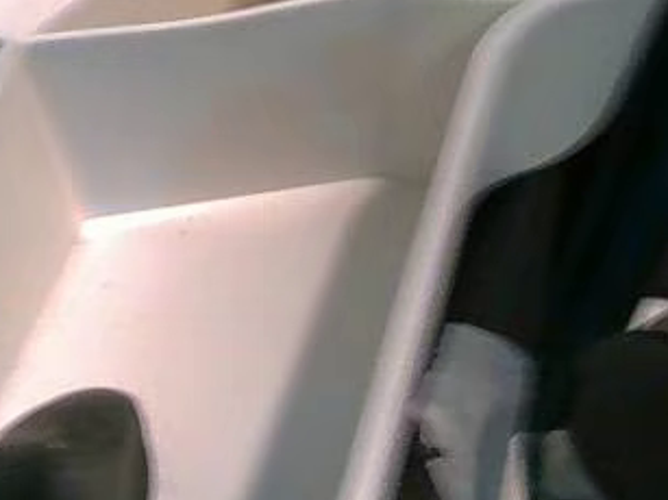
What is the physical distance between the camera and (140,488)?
0.305ft

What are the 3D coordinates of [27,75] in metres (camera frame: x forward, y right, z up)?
(0.141, -0.049, 0.028)

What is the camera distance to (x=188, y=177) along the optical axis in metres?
0.153

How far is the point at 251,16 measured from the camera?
13.5 cm

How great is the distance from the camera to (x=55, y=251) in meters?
0.150

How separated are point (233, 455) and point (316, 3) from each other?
0.223 ft

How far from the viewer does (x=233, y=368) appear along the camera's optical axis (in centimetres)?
13.7

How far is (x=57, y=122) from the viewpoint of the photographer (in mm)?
147

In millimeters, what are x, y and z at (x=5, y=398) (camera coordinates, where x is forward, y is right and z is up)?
(133, -51, -23)

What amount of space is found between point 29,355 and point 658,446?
0.094 meters

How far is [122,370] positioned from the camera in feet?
0.446

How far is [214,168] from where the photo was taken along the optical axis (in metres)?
0.153

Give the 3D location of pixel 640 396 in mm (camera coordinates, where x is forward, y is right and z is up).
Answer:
(94, 32, -15)

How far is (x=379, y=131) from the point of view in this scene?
0.487ft
